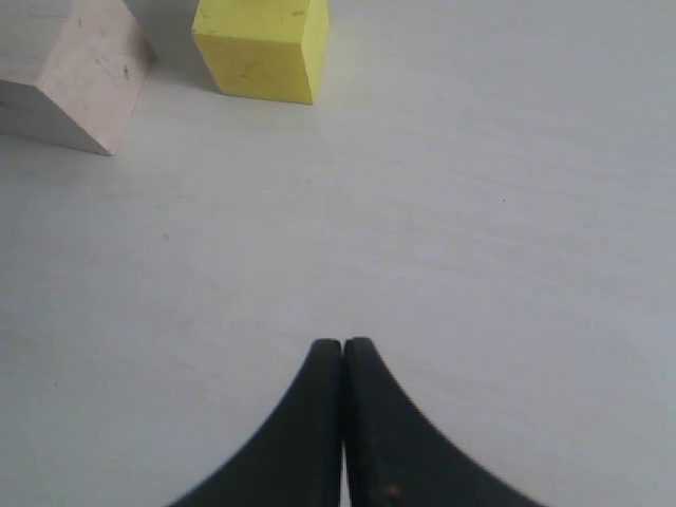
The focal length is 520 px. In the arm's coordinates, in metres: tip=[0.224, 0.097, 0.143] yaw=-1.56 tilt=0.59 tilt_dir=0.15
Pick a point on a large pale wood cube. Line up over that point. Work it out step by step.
Large pale wood cube: at (76, 57)
Where the gripper would land: (360, 366)
Offset right in the image ~ -0.145 m
Offset up in the image ~ 0.155 m
Image right, in the arm's axes = (cos(yaw), sin(yaw)) = (cos(-1.56), sin(-1.56)) = (0.011, -1.000)
Image up, in the arm's axes = (-sin(yaw), cos(yaw)) = (1.000, 0.011)
Move = offset right * image right + offset up * image up = -0.145 * (0.011, -1.000) + 0.155 * (1.000, 0.011) = (0.153, 0.147) m
New position = tip + move = (0.224, 0.097) + (0.153, 0.147) = (0.377, 0.244) m
Length of the move = sqrt(0.153**2 + 0.147**2) = 0.212 m
Lined up before moving (within 0.02 m)? 0.212 >= 0.02, so no
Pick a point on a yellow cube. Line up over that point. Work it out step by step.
Yellow cube: at (261, 47)
Where the gripper would land: (360, 366)
Offset right in the image ~ -0.052 m
Offset up in the image ~ 0.167 m
Image right, in the arm's axes = (cos(yaw), sin(yaw)) = (cos(-1.56), sin(-1.56)) = (0.011, -1.000)
Image up, in the arm's axes = (-sin(yaw), cos(yaw)) = (1.000, 0.011)
Move = offset right * image right + offset up * image up = -0.052 * (0.011, -1.000) + 0.167 * (1.000, 0.011) = (0.166, 0.054) m
New position = tip + move = (0.224, 0.097) + (0.166, 0.054) = (0.390, 0.151) m
Length of the move = sqrt(0.166**2 + 0.054**2) = 0.175 m
Lined up before moving (within 0.02 m)? 0.175 >= 0.02, so no
